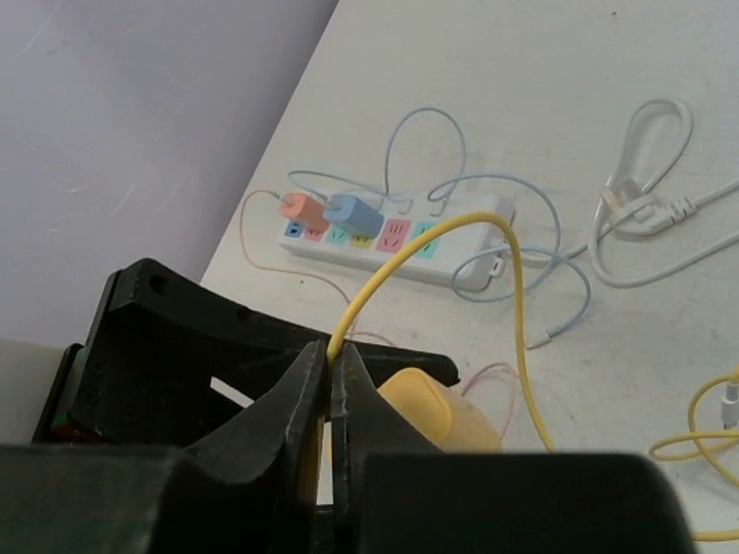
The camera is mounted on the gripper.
<question>For the surface at <685, 175> and the surface at <332, 47>, which is farther from the camera? Use a full sentence.</question>
<answer>From the camera's viewpoint, the farther of the surface at <685, 175> and the surface at <332, 47> is the surface at <332, 47>.</answer>
<question>How far off is the surface at <693, 15> from whoever took this picture (centimetres)? Use a full sentence.</question>
<answer>The camera is separated from the surface at <693, 15> by 42.7 cm.</answer>
<question>Tell me which of the surface at <561, 197> and the surface at <253, 256> sits nearer to the lens. Use a full sentence.</question>
<answer>Looking at the surface at <561, 197> and the surface at <253, 256>, what sits nearer the lens is the surface at <561, 197>.</answer>
<question>Guess how far the surface at <642, 67> is from the lens. (Unit: centimetres) Use a full sentence.</question>
<answer>The camera sees the surface at <642, 67> at a depth of 43.9 cm.</answer>
